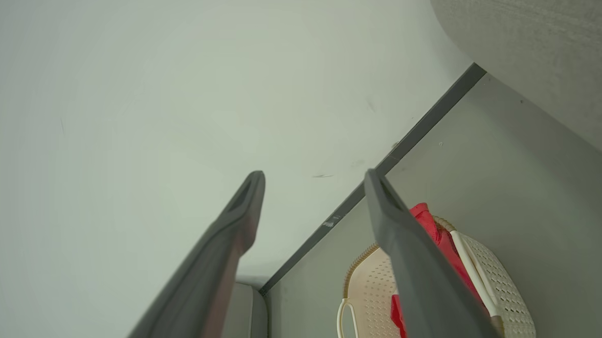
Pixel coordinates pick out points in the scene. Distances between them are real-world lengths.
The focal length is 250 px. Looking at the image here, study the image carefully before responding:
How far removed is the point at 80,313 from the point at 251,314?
80.7cm

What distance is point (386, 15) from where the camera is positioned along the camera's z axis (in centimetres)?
46.1

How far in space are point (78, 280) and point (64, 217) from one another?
0.538 metres

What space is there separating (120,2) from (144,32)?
0.056 meters

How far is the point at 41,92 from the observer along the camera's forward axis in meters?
0.517

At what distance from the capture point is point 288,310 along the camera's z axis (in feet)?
3.390

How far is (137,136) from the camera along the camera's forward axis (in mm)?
610

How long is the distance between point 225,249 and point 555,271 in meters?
0.502

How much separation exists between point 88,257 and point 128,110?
79.5 cm

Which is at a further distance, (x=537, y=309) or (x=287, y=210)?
(x=287, y=210)

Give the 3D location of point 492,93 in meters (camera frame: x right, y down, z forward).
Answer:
(0.406, -0.161, 0.524)

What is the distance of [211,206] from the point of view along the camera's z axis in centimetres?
82.7

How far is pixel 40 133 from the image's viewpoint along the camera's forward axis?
584mm

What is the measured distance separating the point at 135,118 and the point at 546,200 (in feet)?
2.677

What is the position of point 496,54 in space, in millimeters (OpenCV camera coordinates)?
(193, -113, 242)

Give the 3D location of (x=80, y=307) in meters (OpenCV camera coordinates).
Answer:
(-1.017, 0.642, 1.115)

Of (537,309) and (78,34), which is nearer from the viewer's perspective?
(537,309)

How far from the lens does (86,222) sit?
833mm

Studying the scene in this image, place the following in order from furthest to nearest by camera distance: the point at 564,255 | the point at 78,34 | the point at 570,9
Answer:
the point at 78,34
the point at 564,255
the point at 570,9

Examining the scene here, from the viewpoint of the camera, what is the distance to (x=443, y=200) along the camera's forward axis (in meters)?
0.560

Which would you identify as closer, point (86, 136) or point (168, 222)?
point (86, 136)

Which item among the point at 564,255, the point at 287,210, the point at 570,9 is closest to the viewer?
the point at 570,9

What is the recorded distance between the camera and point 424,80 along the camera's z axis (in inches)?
22.00
